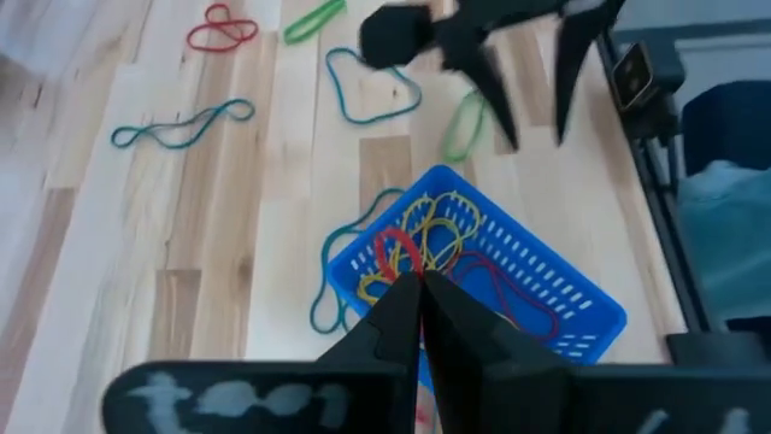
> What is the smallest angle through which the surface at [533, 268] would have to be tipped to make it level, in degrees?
80
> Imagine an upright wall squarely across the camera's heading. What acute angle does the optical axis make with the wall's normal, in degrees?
66
